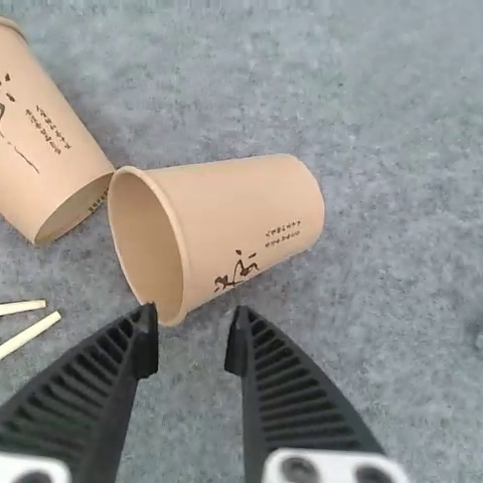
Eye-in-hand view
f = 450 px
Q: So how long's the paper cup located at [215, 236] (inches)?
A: 4.0 in
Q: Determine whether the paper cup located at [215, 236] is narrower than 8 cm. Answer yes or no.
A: yes
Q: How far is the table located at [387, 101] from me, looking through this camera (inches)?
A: 12.5 in
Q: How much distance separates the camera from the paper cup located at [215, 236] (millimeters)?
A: 179 mm
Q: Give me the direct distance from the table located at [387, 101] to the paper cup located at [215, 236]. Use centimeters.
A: 20.9 cm
